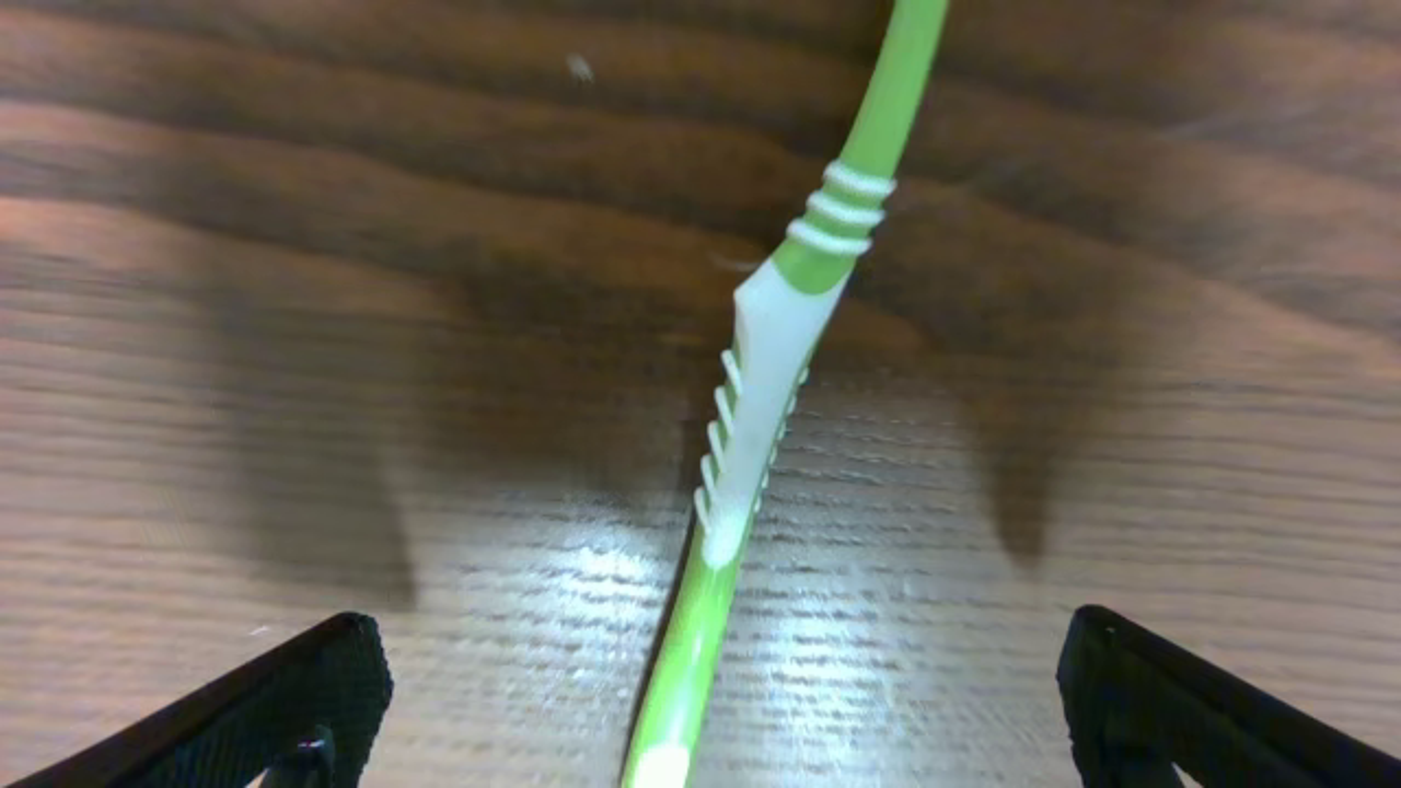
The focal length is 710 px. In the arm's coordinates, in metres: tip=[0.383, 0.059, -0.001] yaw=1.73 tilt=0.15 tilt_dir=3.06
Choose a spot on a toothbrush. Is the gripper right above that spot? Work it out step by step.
Toothbrush: at (791, 292)
Spot straight below the gripper: (698, 630)
Offset right in the image ≈ 0.010 m
Offset up in the image ≈ 0.048 m
Image right, in the arm's axes = (cos(yaw), sin(yaw)) = (cos(1.73), sin(1.73)) = (-0.159, 0.987)
Image up, in the arm's axes = (-sin(yaw), cos(yaw)) = (-0.987, -0.159)
Move = offset right × image right + offset up × image up = 0.010 × (-0.159, 0.987) + 0.048 × (-0.987, -0.159) = (-0.049, 0.002) m
New position = tip + move = (0.383, 0.059) + (-0.049, 0.002) = (0.334, 0.061) m
Length of the move = √((-0.049)² + 0.002²) = 0.049 m
Lined up (within 0.02 m)? 0.049 ≥ 0.02, so no
